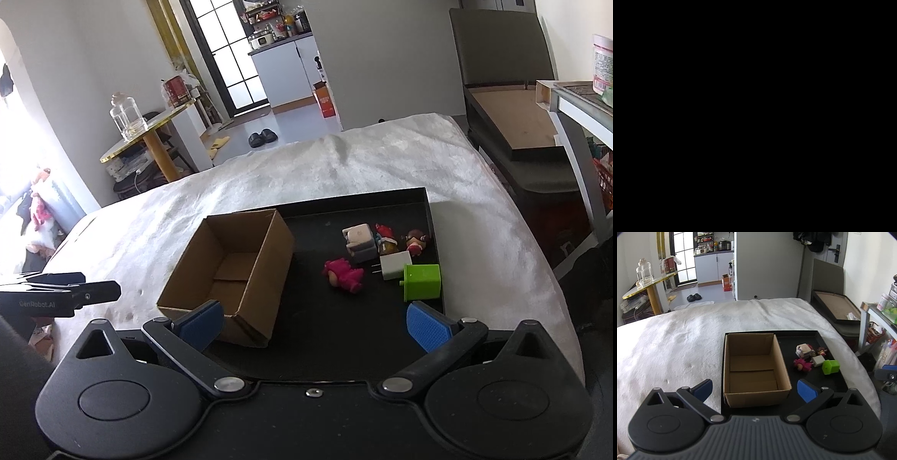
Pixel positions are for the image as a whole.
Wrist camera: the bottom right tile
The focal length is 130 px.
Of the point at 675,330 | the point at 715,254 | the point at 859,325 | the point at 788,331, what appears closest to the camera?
the point at 788,331

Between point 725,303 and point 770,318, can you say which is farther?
point 725,303

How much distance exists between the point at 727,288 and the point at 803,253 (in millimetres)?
1363

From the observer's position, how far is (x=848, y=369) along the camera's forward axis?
0.397 m

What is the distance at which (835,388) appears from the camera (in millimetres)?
352

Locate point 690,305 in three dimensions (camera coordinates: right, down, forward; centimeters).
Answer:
(-95.4, -63.9, 169.2)

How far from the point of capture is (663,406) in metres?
0.058

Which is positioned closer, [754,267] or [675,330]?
[675,330]

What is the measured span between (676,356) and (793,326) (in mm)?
528

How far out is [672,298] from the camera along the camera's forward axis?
1.970 metres

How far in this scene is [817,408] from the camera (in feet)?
0.215

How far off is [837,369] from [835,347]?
6.08 inches

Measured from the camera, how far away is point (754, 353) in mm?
428

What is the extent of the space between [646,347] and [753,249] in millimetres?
1467

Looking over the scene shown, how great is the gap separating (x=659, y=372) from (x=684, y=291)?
2525 mm

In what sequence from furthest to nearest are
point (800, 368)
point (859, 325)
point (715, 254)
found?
point (715, 254) > point (859, 325) > point (800, 368)

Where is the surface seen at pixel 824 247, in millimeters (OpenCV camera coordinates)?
(728, -1053, 902)

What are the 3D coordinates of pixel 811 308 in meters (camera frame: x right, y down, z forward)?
(0.353, -0.250, 0.729)

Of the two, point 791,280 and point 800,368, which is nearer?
point 800,368

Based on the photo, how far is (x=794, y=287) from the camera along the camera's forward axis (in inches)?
65.60

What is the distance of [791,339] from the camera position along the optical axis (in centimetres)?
51.1

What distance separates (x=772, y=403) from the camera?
29.4 centimetres

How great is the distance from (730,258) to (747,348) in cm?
250.0
